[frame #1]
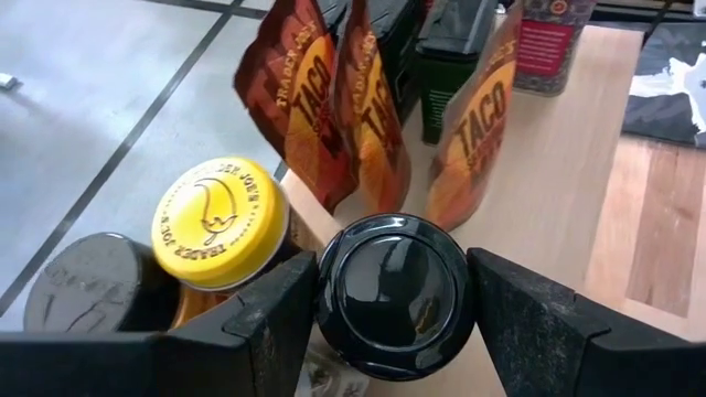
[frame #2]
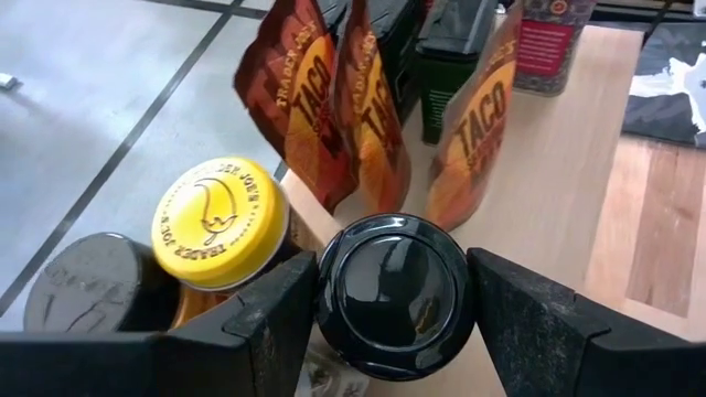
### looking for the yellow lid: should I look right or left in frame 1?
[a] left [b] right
a

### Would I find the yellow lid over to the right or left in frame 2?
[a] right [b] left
b

